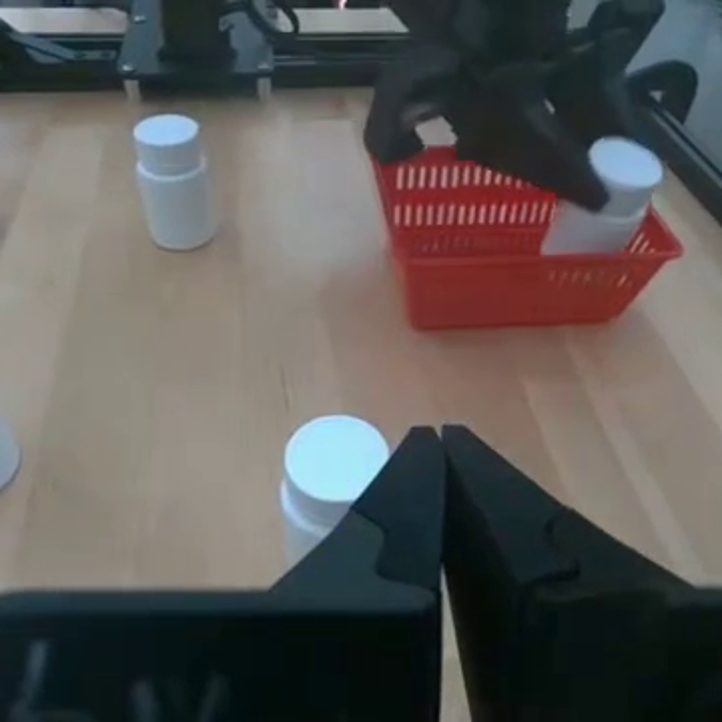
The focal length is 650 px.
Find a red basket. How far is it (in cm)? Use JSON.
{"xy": [466, 213], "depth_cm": 42.6}
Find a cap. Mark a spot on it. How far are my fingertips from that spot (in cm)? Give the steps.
Where the fingertips would meet: at (440, 474), depth ~ 10.9 cm
Cap: at (335, 450), depth ~ 22.6 cm
Ahead = object depth - fingertip depth = 22.6 - 10.9 = 11.7 cm
Right of the fingertips ~ -2.5 cm
Down from the fingertips ~ 1.1 cm
Total distance = sqrt(ahead**2 + right**2 + down**2) = sqrt(11.7**2 + (-2.5)**2 + 1.1**2) = 12.0 cm
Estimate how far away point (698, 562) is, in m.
0.282
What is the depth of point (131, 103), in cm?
54.4
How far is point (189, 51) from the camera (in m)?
0.542
